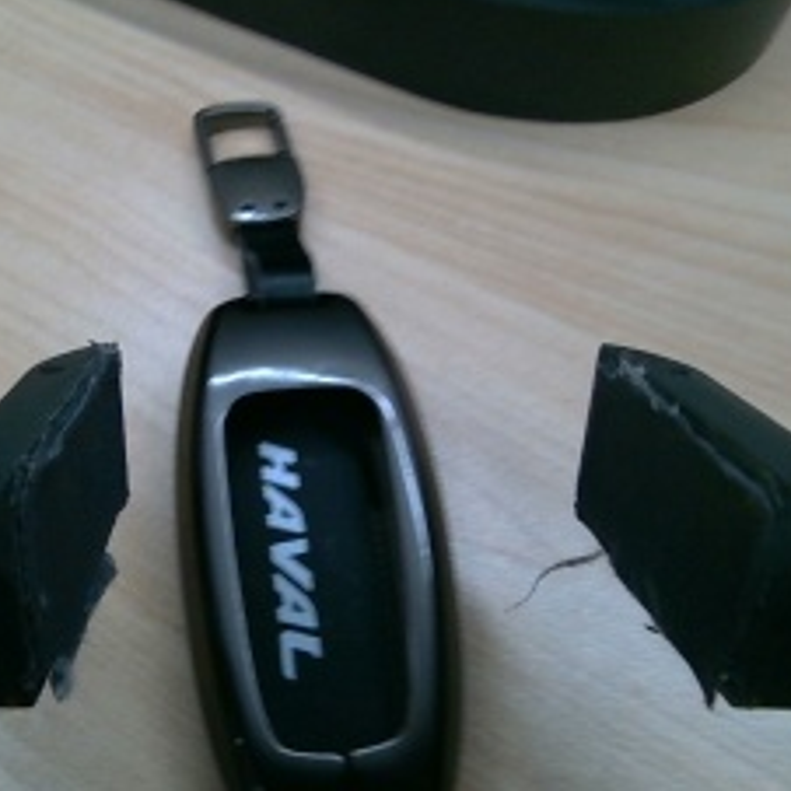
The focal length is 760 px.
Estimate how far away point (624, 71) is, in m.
0.175
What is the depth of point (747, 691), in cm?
7.0
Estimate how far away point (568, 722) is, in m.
0.116
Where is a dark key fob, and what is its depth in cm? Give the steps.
Location: (313, 533)
Edge pixels: (181, 465), (418, 435)
Size in the image = sqrt((418 - 181)^2 + (465 - 435)^2) = 239 px
Actual size ≈ 3.7 cm
Distance = focal length * actual size / size in the image = 760 * 3.7 / 239 = 11.8 cm
